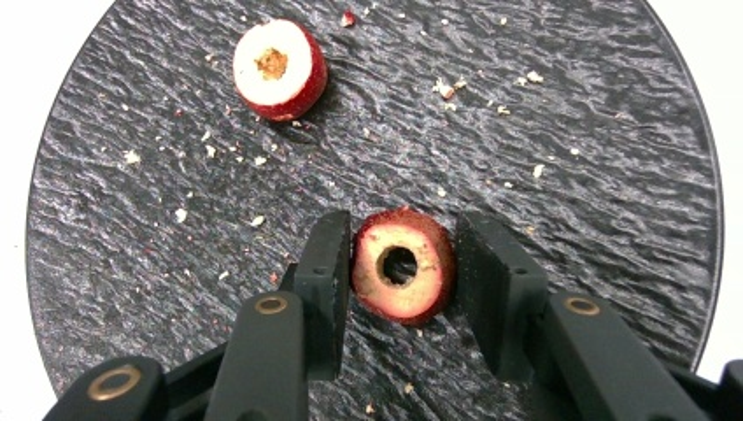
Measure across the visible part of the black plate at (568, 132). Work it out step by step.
Physical span ≈ 20.9 cm
Edge pixels: (28, 199), (717, 171)
Span in pixels = √((717 - 28)² + (199 - 171)²) = 690 px
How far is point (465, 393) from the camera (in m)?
0.105
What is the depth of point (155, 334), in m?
0.130
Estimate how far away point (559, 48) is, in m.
0.105
